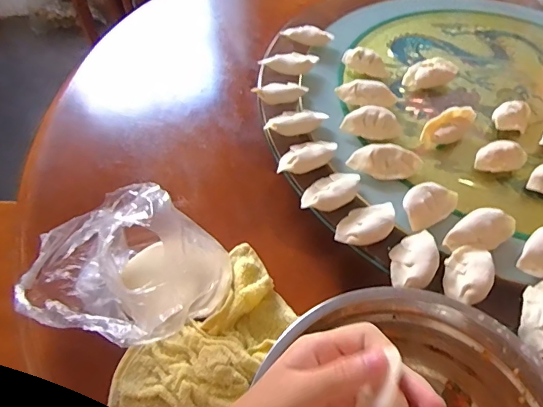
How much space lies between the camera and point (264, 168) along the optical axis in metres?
0.520

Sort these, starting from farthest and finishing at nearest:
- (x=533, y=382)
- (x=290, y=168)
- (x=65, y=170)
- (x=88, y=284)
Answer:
(x=65, y=170) > (x=290, y=168) > (x=88, y=284) > (x=533, y=382)

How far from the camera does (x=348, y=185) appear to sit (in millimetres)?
428

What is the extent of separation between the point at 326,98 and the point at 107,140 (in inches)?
10.91

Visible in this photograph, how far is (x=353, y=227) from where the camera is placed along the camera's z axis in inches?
16.07

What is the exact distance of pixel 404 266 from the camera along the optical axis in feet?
1.270

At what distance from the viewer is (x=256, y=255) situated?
0.446 meters

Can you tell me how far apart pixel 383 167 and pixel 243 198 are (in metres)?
0.161

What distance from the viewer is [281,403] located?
228 millimetres

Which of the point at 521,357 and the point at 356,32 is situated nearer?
the point at 521,357

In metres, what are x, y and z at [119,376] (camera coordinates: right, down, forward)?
(-0.128, 0.147, 0.369)

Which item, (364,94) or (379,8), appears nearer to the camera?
(364,94)

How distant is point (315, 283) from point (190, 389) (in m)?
0.159

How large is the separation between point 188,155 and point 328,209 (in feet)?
0.673

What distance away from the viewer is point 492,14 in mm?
708

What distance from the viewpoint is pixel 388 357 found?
0.756 feet

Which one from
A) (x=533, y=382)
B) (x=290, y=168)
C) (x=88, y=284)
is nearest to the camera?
(x=533, y=382)

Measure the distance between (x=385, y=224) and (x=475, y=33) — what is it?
437mm

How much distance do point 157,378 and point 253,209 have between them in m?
0.200

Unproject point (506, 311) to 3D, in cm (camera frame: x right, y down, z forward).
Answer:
(21.1, 9.7, 37.5)

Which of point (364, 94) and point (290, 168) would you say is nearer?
point (290, 168)

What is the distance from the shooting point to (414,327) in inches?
14.47

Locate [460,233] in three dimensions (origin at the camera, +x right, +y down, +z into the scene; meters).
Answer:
(0.184, 0.029, 0.408)
